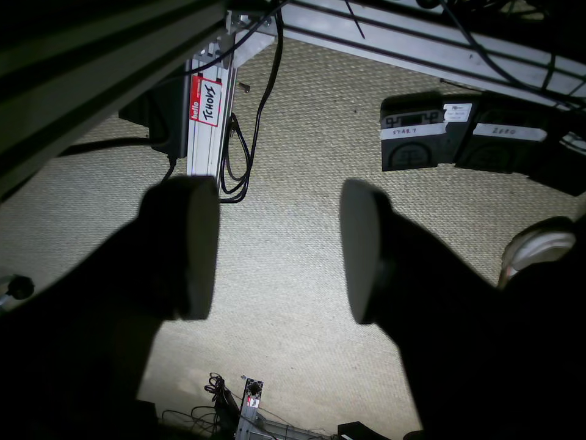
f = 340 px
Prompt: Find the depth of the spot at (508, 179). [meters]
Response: I'd estimate 0.597 m.

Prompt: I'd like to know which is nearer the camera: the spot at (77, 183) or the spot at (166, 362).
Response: I'd say the spot at (77, 183).

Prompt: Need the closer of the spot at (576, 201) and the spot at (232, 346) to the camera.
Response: The spot at (576, 201) is nearer the lens.

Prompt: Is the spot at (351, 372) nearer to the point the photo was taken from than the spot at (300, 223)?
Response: no

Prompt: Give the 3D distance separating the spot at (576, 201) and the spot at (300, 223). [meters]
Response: They're about 0.497 m apart.

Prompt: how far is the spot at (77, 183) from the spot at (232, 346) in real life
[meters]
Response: Roughly 0.643 m.

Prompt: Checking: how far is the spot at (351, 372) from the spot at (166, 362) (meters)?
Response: 0.641 m

